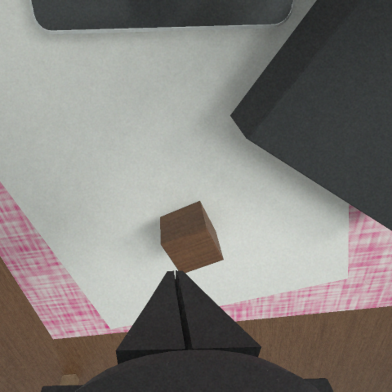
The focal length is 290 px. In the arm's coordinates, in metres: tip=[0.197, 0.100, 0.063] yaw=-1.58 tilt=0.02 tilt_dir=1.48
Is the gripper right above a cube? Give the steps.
Cube: pixel (189, 238)
Spot straight below the gripper: (166, 171)
Error right in the picture ≈ 0.016 m
Error up in the picture ≈ -0.036 m
Picture right, in the arm's axes = (cos(yaw), sin(yaw)) = (cos(-1.58), sin(-1.58)) = (-0.009, -1.000)
Picture up, in the arm's axes = (-sin(yaw), cos(yaw)) = (1.000, -0.009)
Move = error right · picture right + error up · picture up = 0.016 · (-0.009, -1.000) + (-0.036) · (1.000, -0.009) = (-0.036, -0.016) m
Target = tip + move = (0.197, 0.100) + (-0.036, -0.016) = (0.161, 0.084) m
Distance to move = √((-0.036)² + (-0.016)²) = 0.039 m
Lined up (within 0.02 m)? 0.039 ≥ 0.02, so no
